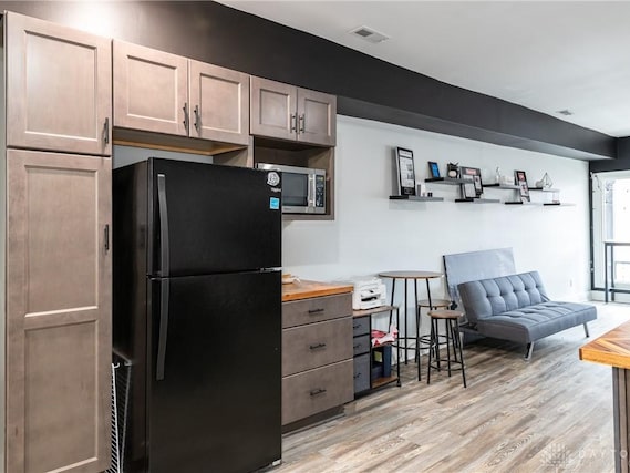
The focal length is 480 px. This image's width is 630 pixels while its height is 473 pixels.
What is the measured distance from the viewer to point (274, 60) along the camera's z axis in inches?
121

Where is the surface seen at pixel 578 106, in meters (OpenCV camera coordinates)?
(2.93, -1.44, 5.34)

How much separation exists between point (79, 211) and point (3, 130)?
1.49ft

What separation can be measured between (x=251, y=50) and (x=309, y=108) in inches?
20.8

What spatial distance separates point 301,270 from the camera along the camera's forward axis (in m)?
3.91

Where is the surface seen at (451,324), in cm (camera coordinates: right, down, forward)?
(126, 81, 444)

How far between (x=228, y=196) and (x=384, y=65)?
204 cm

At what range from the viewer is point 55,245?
2.15 meters

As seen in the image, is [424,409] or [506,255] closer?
[424,409]

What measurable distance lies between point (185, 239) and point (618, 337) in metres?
1.87

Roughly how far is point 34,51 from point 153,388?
1589mm

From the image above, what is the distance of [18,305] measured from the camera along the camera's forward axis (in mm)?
2050

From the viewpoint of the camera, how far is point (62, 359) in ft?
7.13

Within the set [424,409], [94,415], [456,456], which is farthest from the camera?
[424,409]

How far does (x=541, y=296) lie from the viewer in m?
5.87

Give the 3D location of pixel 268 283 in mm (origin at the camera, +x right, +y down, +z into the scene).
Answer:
(-252, 252, 2583)

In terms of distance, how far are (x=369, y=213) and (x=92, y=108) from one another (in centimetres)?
279

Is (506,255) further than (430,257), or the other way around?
(506,255)

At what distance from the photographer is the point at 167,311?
2.19 metres

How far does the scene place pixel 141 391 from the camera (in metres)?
2.24

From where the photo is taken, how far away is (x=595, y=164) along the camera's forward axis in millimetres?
7888

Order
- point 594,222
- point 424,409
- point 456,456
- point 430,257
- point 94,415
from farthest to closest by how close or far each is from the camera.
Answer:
point 594,222 > point 430,257 > point 424,409 > point 456,456 > point 94,415

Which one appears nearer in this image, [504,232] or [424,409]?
[424,409]
